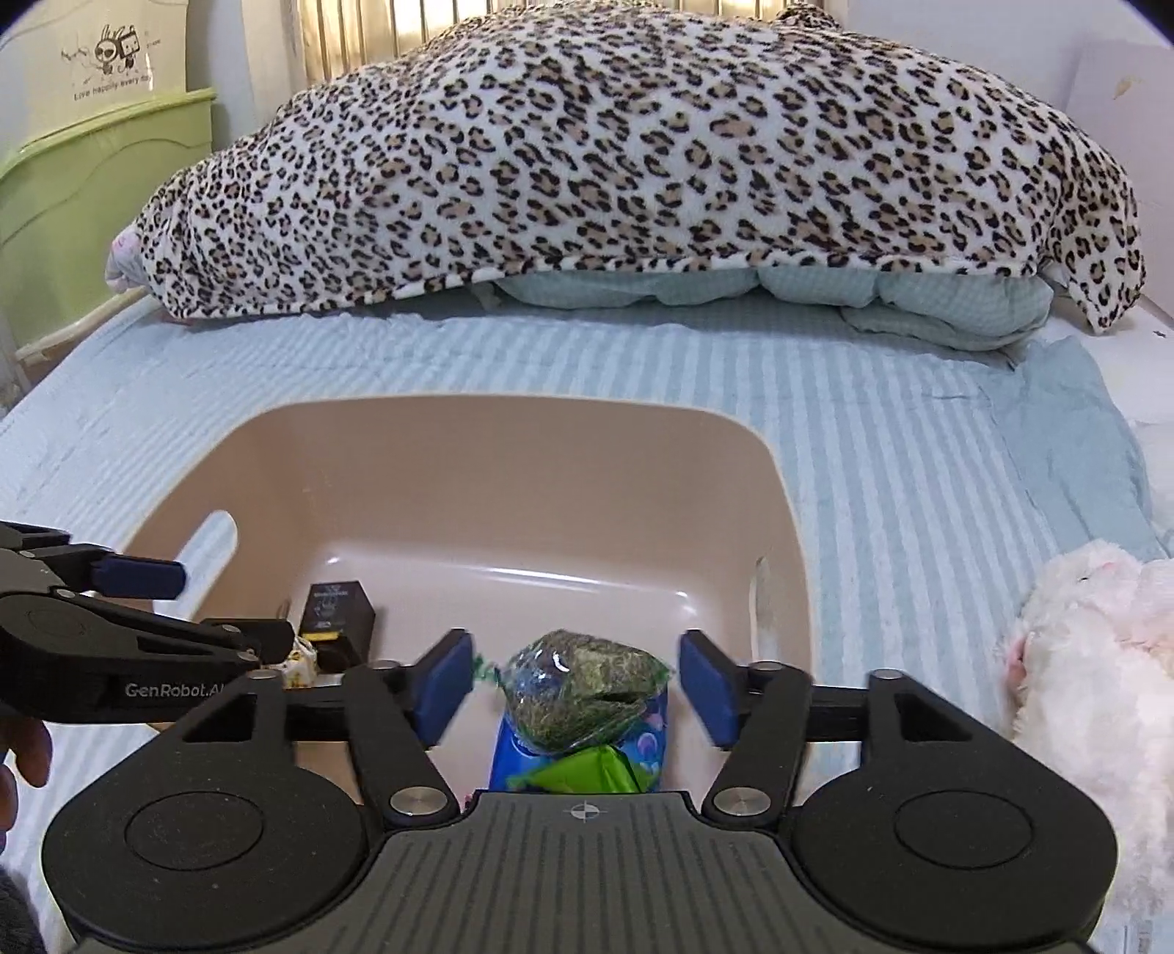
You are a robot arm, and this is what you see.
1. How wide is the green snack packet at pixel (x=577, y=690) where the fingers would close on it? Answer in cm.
5.7 cm.
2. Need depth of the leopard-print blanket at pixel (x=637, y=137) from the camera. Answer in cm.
43.2 cm.
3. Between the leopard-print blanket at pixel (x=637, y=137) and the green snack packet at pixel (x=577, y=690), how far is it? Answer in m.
0.486 m.
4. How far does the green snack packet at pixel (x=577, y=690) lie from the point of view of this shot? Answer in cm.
21.3 cm.
